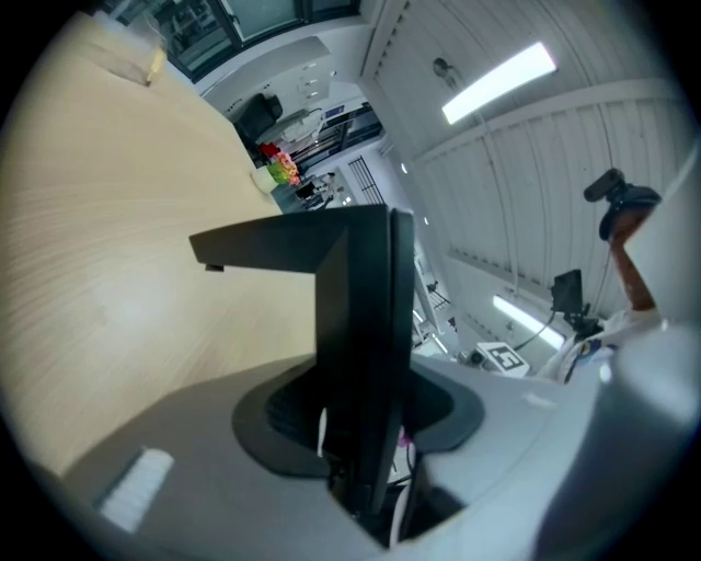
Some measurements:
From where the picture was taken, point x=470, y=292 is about 9.6ft away.
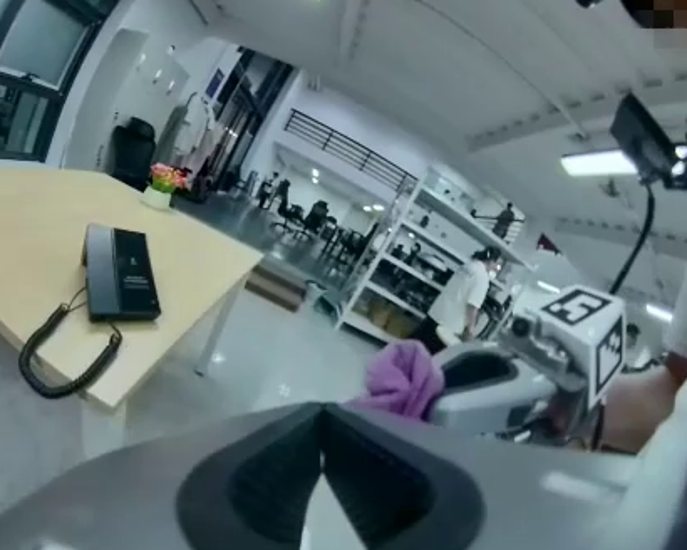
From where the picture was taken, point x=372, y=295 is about 9.9ft away.
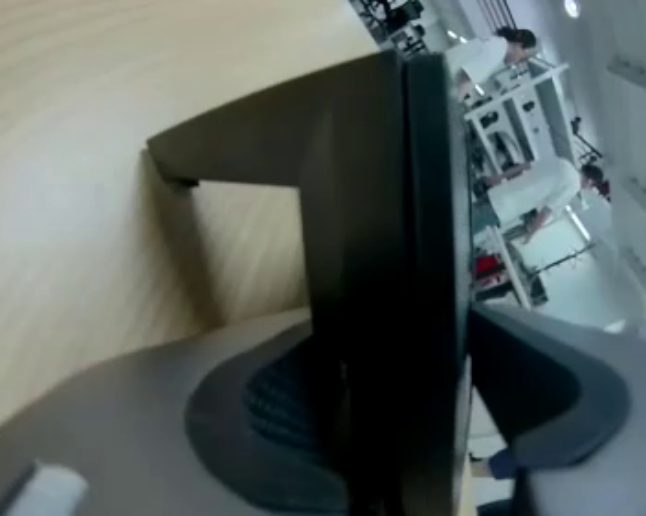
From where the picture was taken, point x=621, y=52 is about 3.7ft away.
